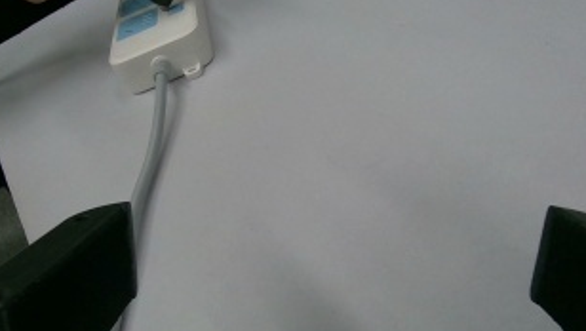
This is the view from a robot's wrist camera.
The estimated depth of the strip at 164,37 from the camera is 29.0 cm.
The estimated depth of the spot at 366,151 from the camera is 20.2 cm.
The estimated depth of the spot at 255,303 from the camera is 16.8 cm.
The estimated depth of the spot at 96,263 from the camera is 7.8 cm.
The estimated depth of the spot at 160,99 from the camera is 27.4 cm.
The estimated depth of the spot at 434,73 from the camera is 22.2 cm.
